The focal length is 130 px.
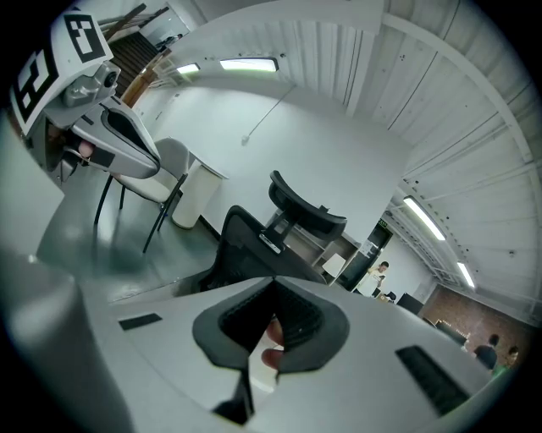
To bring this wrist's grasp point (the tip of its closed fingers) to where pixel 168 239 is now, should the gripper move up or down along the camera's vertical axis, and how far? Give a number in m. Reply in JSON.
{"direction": "down", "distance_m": 0.169}

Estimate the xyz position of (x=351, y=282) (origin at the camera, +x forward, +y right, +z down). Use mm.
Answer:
(3460, 2522, 2168)

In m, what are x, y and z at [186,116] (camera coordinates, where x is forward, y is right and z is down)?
(2.067, -1.872, -2.175)

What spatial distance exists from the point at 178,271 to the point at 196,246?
16.17 inches

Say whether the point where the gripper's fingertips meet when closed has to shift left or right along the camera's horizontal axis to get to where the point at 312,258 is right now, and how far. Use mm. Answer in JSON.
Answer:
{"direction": "right", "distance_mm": 423}

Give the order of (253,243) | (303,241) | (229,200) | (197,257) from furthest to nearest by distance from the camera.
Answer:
(229,200)
(303,241)
(197,257)
(253,243)

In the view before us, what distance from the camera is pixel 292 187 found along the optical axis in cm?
139.9

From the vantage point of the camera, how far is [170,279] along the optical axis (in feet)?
2.282

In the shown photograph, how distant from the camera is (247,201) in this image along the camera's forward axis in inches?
58.74

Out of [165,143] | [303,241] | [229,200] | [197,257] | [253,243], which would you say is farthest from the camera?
[229,200]

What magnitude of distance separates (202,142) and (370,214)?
2586mm

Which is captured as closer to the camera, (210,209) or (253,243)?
(253,243)

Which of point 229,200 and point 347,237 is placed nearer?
point 347,237

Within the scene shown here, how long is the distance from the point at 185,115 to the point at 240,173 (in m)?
2.327

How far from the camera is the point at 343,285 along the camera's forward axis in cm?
352.2

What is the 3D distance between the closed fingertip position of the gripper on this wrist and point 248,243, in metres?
0.396

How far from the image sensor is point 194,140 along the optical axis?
6.111 feet

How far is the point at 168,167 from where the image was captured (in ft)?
2.829

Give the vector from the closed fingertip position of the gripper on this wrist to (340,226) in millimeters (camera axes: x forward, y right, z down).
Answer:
(289, 231, -18)

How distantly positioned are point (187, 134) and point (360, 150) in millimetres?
2879

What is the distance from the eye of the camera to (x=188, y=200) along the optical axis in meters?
1.245

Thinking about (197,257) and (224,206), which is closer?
(197,257)

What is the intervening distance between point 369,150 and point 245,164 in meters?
1.568

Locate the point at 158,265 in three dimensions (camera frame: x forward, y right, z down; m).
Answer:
(0.707, -0.816, 0.357)

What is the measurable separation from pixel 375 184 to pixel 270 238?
1.465 m

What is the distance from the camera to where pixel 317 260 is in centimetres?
116.6

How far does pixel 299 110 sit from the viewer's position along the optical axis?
148.6 centimetres
